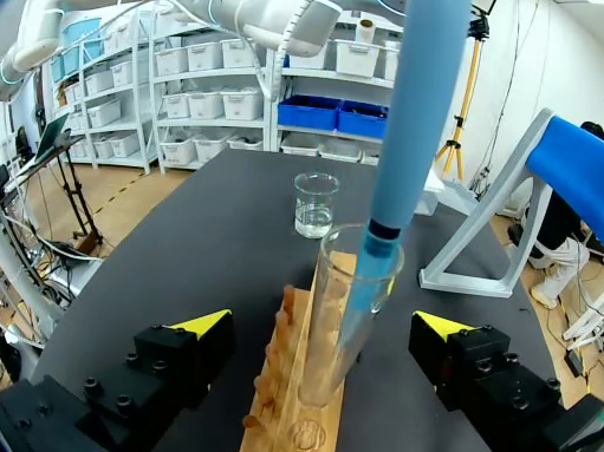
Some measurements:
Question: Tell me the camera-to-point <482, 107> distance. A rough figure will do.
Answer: 165 cm

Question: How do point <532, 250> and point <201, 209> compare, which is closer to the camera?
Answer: point <201, 209>

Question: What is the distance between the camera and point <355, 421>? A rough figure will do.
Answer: 17 cm

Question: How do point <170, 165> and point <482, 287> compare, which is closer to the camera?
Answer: point <482, 287>

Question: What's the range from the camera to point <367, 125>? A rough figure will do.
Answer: 153 cm

